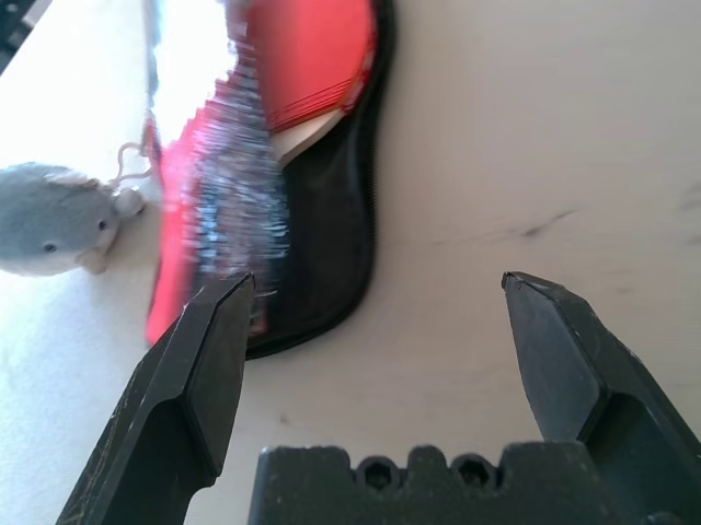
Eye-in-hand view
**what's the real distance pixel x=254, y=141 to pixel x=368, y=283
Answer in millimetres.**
Somewhere around 83 millimetres.

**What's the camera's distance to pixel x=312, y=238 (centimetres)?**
The camera is 19.6 centimetres from pixel x=312, y=238.

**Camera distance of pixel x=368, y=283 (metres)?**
Approximately 0.181 metres.

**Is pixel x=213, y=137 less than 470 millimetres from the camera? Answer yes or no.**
yes

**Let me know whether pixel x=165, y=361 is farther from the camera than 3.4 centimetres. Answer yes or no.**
yes

